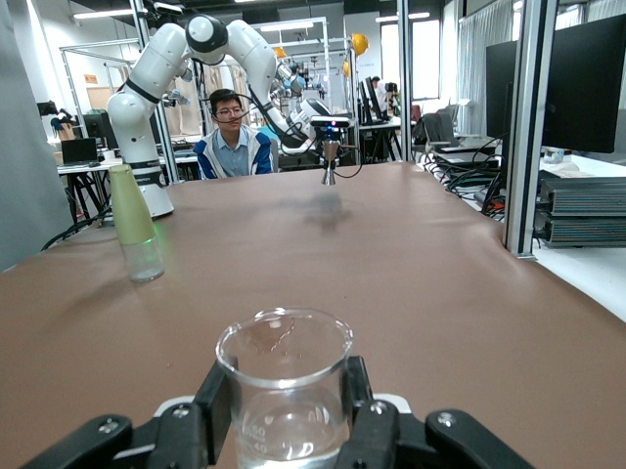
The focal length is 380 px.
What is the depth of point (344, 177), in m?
1.63
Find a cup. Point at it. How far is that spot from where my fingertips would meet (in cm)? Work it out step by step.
Where the fingertips would meet: at (290, 373), depth ≈ 16.4 cm
Cup: at (284, 359), depth ≈ 16.9 cm
Ahead = object depth − fingertip depth = 16.9 − 16.4 = 0.5 cm
Right of the fingertips ≈ -0.3 cm
Down from the fingertips ≈ -0.5 cm
Distance = √(ahead² + right² + down²) = √(0.5² + (-0.3)² + (-0.5)²) = 0.8 cm
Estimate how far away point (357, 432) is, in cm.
10.4
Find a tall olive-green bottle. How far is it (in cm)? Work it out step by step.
Location: (131, 214)
Opposite edges: (117, 165), (149, 280)
Size in the image = √((149 − 117)² + (280 − 165)²) = 119 px
Actual size ≈ 24.0 cm
Distance = focal length × actual size ÷ size in the image = 380 × 24.0 ÷ 119 = 76.6 cm
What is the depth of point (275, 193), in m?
1.47
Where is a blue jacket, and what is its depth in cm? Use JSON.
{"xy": [259, 147], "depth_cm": 232.6}
